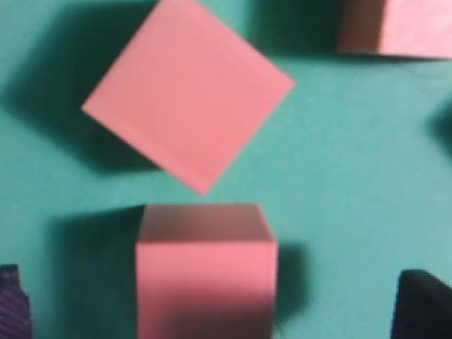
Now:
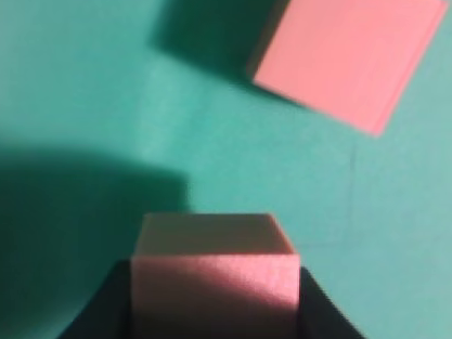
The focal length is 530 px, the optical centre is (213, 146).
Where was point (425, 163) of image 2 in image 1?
[354, 305]
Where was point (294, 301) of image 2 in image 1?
on the gripper
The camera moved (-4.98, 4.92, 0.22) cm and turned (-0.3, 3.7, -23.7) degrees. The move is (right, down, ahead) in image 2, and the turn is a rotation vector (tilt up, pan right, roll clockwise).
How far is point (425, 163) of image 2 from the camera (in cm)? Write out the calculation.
In image 1: (354, 305)
Lens distortion: small
With the camera's turn undone = (354, 305) rotated by (0.3, -3.7, 23.7) degrees = (245, 336)
Parallax in x = 245 − 425 = -180 px
Pixels from centre = 245 − 213 = 32 px
Depth = (focal length × move right − pixels from centre × move ahead) ÷ parallax = (530 × (-4.98) − 32 × 0.22) ÷ (-180) = (-2639.4 − 7.04) ÷ (-180) = -2646.44 ÷ (-180) = 14.7 cm
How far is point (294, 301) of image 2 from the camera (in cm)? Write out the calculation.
In image 1: it moves with the camera, so can't triangulate
Depth ≈ 9.6 cm
